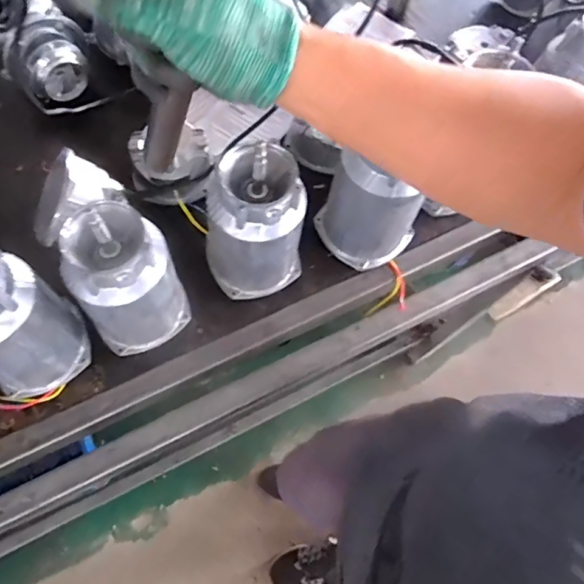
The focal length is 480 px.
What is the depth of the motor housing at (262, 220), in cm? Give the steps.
Edges: (257, 141), (255, 299)
Actual span ≈ 20.5 cm
Apparent span = sqrt((257 - 255)^2 + (299 - 141)^2) = 158 px
Depth = focal length * actual span / apparent span = 480 * 20.5 / 158 = 62.3 cm
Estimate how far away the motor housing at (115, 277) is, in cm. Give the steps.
Edges: (90, 202), (153, 348)
Actual span ≈ 19.9 cm
Apparent span = sqrt((153 - 90)^2 + (348 - 202)^2) = 159 px
Depth = focal length * actual span / apparent span = 480 * 19.9 / 159 = 60.1 cm
